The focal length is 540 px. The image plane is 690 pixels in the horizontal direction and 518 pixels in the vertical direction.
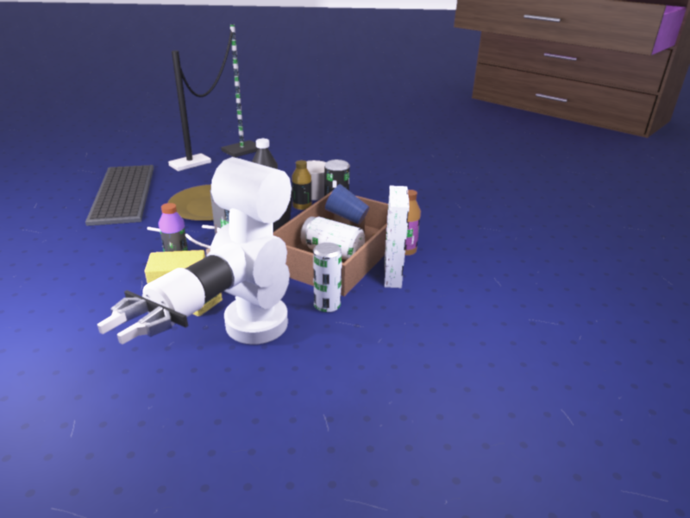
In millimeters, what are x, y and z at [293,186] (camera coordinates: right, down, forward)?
(-135, -192, 1420)

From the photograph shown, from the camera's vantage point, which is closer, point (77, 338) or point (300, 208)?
point (77, 338)

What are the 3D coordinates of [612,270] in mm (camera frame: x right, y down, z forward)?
(604, 26, 1218)

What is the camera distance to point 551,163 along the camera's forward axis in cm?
177.5

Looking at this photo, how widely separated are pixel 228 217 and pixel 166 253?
0.571ft

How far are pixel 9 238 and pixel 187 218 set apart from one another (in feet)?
1.353

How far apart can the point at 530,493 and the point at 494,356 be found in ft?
0.902

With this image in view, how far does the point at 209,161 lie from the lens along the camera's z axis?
1710mm

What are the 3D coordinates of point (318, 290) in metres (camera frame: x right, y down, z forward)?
(-0.050, 0.060, 1.036)

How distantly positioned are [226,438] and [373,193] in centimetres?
90.7

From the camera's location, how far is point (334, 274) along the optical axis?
39.95 inches

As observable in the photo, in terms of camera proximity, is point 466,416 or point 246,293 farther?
point 246,293

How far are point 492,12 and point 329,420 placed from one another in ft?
5.675

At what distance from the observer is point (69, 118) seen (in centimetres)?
206.5

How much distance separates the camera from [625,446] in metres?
0.799

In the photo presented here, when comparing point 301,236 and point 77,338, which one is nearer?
point 77,338

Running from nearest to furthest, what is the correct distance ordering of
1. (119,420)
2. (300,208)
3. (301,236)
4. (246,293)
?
(119,420) < (246,293) < (301,236) < (300,208)

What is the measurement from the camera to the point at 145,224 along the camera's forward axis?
1357 millimetres

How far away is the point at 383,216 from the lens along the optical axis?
4.362ft

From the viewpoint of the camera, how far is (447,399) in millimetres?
872

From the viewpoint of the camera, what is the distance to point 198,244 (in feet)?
4.170

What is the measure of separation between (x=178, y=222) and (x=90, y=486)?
0.587 m

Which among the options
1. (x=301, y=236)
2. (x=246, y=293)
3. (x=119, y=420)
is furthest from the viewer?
(x=301, y=236)
